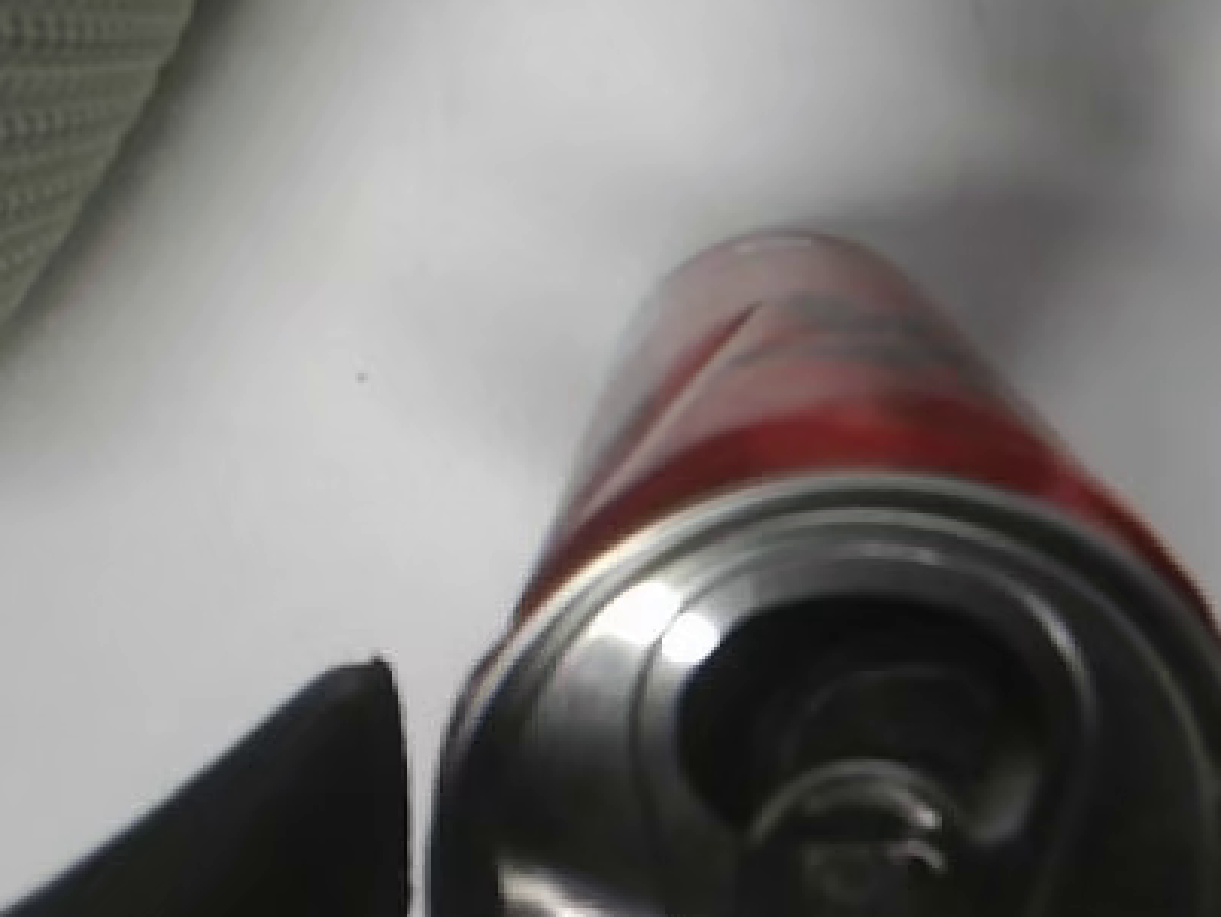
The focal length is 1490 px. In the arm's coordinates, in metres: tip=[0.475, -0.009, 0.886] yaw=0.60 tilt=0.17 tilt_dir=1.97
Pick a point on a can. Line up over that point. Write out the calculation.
Can: at (851, 794)
Spot straight below the gripper: (790, 771)
Error right in the image: about 0.001 m
Error up in the image: about 0.014 m
Image right, in the arm's axes = (cos(yaw), sin(yaw)) = (cos(0.60), sin(0.60)) = (0.825, 0.565)
Image up, in the arm's axes = (-sin(yaw), cos(yaw)) = (-0.565, 0.825)
Move = error right * image right + error up * image up = 0.001 * (0.825, 0.565) + 0.014 * (-0.565, 0.825) = (-0.007, 0.012) m
Target = tip + move = (0.475, -0.009) + (-0.007, 0.012) = (0.468, 0.003) m
Distance to move = sqrt((-0.007)^2 + 0.012^2) = 0.014 m
Lined up before moving (within 0.02 m)? 0.014 < 0.02, so yes
